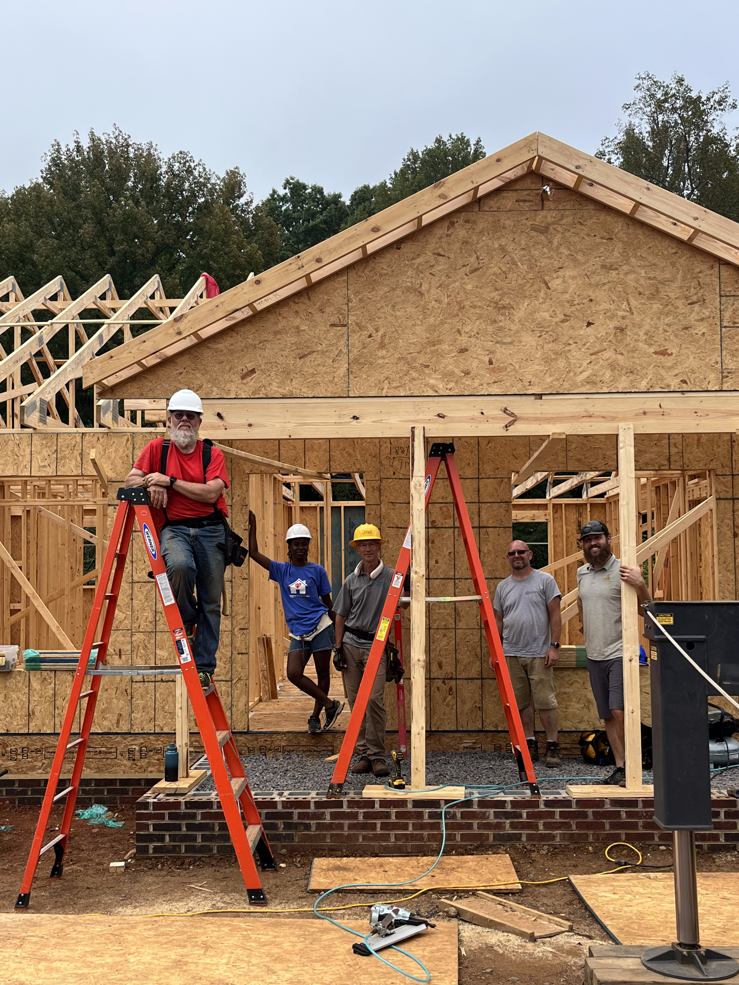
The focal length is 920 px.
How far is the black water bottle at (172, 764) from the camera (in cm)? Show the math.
Endpoints: (172, 742), (171, 782)
Actual size ≈ 29.1 cm
Size in the image = sqrt((172 - 171)^2 + (782 - 742)^2) = 40 px
Depth = focal length * actual size / size in the image = 920 * 29.1 / 40 = 669.3 cm
